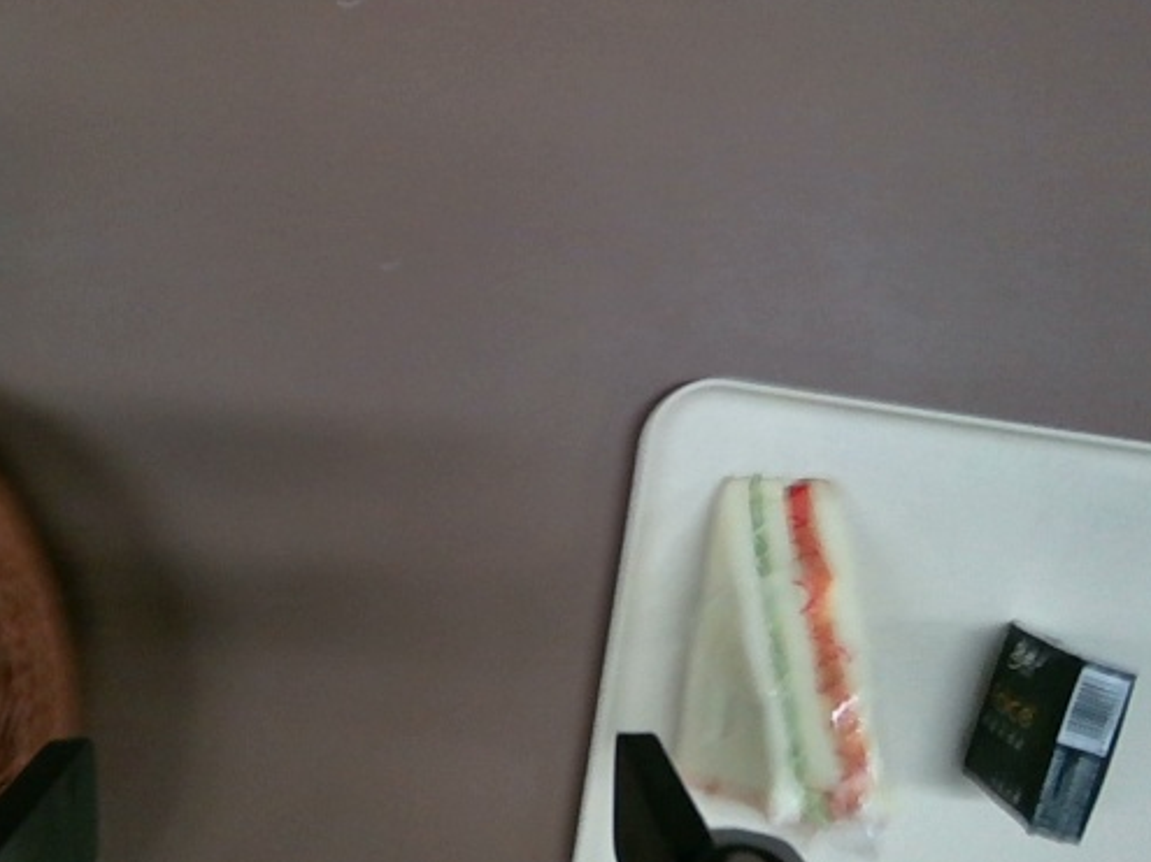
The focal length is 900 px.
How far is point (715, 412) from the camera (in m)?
0.406
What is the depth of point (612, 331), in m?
0.409
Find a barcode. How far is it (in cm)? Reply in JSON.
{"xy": [1098, 695], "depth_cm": 34.7}
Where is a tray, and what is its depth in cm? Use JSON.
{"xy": [1077, 537], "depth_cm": 40.1}
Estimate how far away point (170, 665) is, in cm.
41.6
